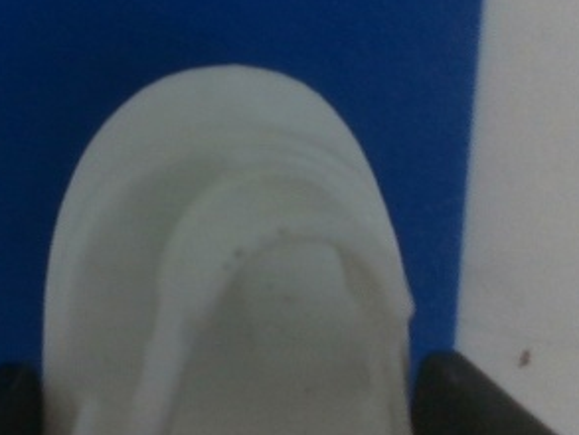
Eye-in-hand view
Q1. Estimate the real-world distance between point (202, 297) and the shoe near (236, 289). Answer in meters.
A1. 0.005

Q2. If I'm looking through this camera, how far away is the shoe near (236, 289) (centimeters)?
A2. 11.5

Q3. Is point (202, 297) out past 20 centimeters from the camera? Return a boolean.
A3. False

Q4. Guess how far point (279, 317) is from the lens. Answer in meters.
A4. 0.116

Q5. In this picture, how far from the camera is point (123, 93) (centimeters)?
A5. 13.0

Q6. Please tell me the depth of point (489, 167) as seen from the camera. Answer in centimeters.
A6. 14.0

